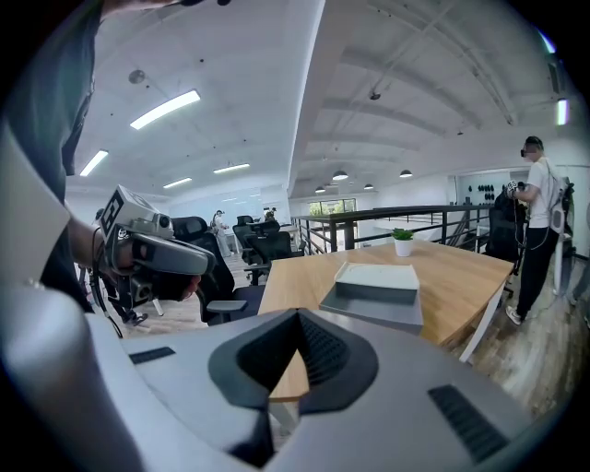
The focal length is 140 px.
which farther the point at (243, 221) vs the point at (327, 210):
the point at (327, 210)
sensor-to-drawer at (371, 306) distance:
36.6cm
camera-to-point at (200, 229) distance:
103.1cm
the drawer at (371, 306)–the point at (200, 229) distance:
126.1cm
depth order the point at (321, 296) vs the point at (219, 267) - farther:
the point at (219, 267)
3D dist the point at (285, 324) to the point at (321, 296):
41.3cm
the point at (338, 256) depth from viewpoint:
86.2cm
